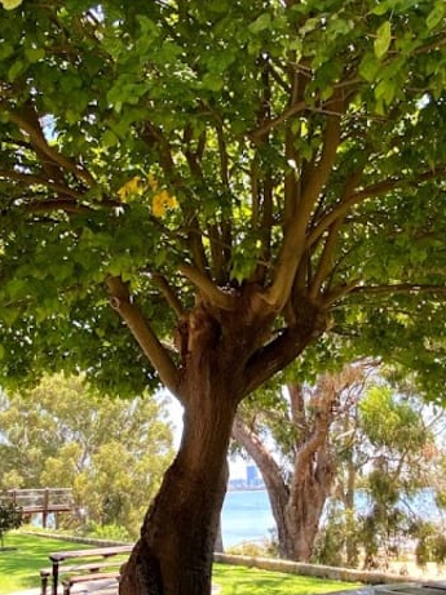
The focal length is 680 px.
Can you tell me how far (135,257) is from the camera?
4.28 metres

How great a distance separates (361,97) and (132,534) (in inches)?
833

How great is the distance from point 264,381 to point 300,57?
3188mm

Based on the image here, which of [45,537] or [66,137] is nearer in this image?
[66,137]

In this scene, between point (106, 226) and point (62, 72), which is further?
point (106, 226)

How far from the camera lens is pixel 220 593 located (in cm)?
975

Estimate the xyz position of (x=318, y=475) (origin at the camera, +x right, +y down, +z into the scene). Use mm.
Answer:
(2205, 4115, 15287)

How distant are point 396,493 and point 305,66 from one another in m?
12.7

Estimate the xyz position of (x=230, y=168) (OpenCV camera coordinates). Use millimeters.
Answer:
(78, -1143, 6257)

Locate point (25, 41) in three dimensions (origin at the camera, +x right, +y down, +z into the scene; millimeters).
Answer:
(-934, -1202, 3388)

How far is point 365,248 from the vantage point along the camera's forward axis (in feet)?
17.9

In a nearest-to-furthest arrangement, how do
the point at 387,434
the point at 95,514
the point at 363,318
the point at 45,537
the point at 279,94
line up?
1. the point at 279,94
2. the point at 363,318
3. the point at 387,434
4. the point at 45,537
5. the point at 95,514

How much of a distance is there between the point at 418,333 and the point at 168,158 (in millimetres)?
3806

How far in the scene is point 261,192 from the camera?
605 cm

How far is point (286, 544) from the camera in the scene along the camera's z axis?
603 inches

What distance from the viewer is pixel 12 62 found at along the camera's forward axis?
3551 mm

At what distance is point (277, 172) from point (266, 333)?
134 cm

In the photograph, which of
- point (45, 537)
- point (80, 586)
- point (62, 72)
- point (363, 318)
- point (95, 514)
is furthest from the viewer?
point (95, 514)

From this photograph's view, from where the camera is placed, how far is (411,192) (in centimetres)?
534

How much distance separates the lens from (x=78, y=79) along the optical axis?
11.8 ft

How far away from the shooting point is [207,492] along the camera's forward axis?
5323mm

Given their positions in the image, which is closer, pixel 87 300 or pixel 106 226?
pixel 106 226

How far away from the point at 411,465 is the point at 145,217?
40.3 ft
